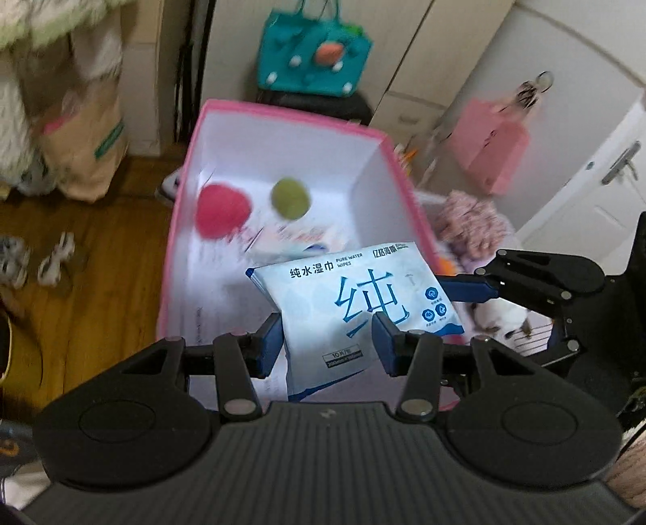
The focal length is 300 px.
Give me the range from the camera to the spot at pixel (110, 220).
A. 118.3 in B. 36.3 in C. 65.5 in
B
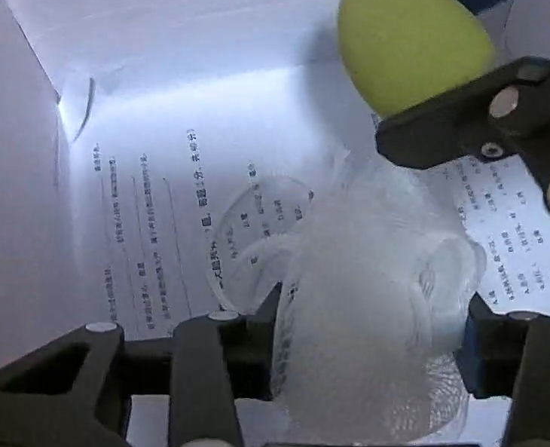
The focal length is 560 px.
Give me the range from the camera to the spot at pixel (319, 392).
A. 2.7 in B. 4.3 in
B
